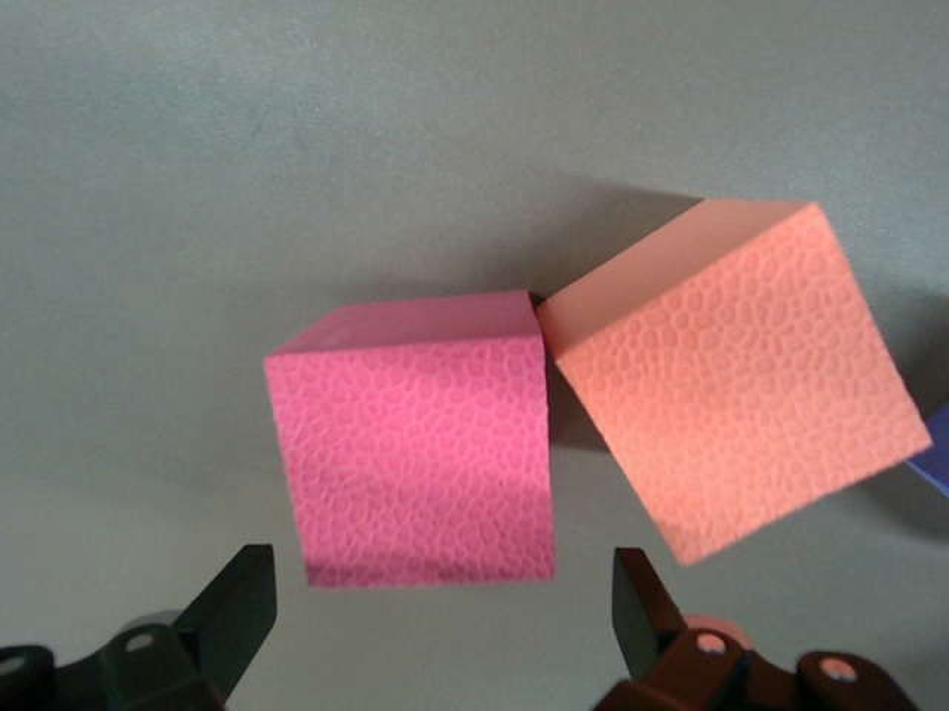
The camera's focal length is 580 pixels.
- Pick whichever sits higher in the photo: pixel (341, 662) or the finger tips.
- The finger tips
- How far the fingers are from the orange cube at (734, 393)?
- 9.6 cm
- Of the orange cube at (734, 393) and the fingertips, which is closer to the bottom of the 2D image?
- The fingertips
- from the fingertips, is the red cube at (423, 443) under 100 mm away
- Yes
